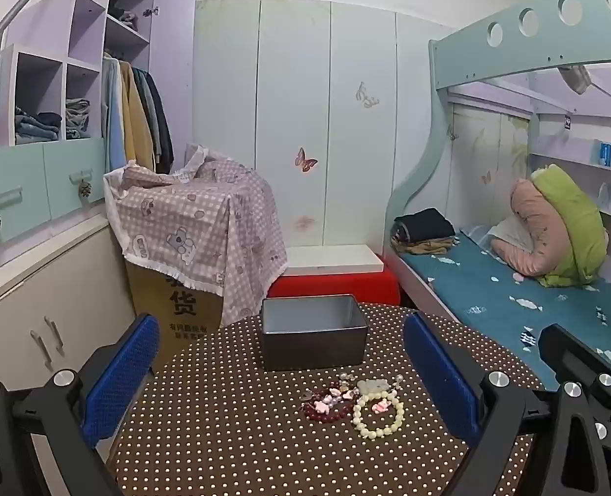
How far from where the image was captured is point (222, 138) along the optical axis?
1.558 metres

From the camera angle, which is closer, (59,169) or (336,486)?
(336,486)

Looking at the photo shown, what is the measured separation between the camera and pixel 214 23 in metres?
1.313

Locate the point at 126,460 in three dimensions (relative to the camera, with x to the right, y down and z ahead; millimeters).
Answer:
(-188, 239, 228)

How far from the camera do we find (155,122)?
125.3 cm

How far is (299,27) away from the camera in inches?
54.27

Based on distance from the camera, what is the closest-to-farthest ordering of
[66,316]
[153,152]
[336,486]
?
[336,486] → [66,316] → [153,152]

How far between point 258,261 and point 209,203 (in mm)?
406

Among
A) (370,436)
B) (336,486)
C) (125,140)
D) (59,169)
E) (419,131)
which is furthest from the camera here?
(419,131)

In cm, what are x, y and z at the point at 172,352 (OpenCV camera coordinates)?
(-54.8, 44.5, 113.6)

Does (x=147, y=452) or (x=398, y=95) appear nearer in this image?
(x=147, y=452)

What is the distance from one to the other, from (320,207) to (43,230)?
4.633 feet

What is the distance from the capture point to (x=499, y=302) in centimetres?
108.3

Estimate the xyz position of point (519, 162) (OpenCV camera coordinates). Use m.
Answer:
(1.558, -0.579, 1.737)

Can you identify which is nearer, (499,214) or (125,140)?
(125,140)

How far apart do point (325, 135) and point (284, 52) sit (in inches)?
20.97

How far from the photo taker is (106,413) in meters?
0.062

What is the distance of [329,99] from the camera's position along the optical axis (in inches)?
60.80

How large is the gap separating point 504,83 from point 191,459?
183.0 centimetres

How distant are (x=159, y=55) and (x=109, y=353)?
175.8 cm

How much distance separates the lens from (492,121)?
1.627 meters

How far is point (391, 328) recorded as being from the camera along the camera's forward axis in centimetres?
50.6

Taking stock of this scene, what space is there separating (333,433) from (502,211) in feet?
6.969
